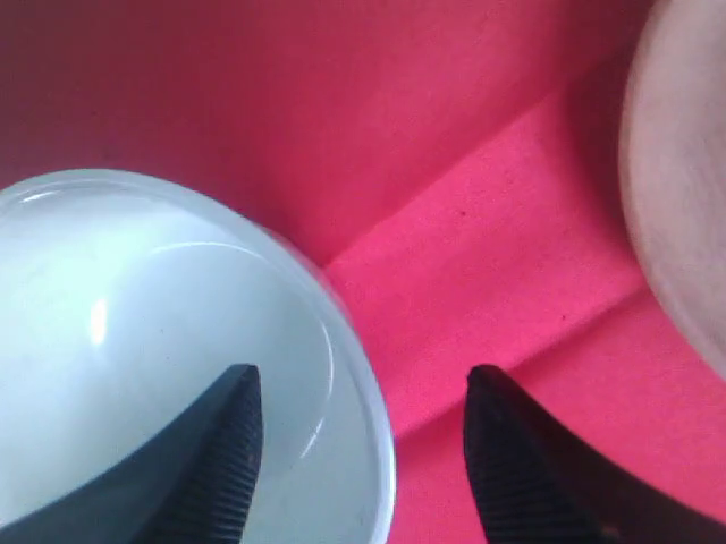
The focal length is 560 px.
Query: How far back from the lens is the spot at pixel (676, 376)?
a: 7.2 centimeters
b: 14.9 centimeters
Result: b: 14.9 centimeters
Query: Let me know the depth of the spot at pixel (534, 468).
a: 1.7 centimeters
b: 3.6 centimeters
c: 17.5 centimeters
d: 8.0 centimeters
Result: d: 8.0 centimeters
Query: How far back from the lens is the spot at pixel (506, 49)?
a: 14.1 centimeters
b: 8.4 centimeters
Result: a: 14.1 centimeters
Query: delta depth the spot at pixel (28, 232) vs the spot at pixel (475, 493)?
a: 2.8 centimeters
b: 1.7 centimeters
Result: a: 2.8 centimeters
Query: Between the spot at pixel (28, 232) and the spot at pixel (475, 493), what's the distance?
a: 12.0 centimeters
b: 6.8 centimeters
Result: a: 12.0 centimeters
Query: Work out which of the spot at pixel (655, 435) and the spot at pixel (657, 255) is closer to the camera.
a: the spot at pixel (657, 255)
b: the spot at pixel (655, 435)
Result: a: the spot at pixel (657, 255)
Query: Give an estimate of the distance between the spot at pixel (506, 49) and the spot at pixel (657, 255).
a: 2.9 centimeters
b: 6.2 centimeters
c: 28.6 centimeters
d: 13.3 centimeters
Result: b: 6.2 centimeters
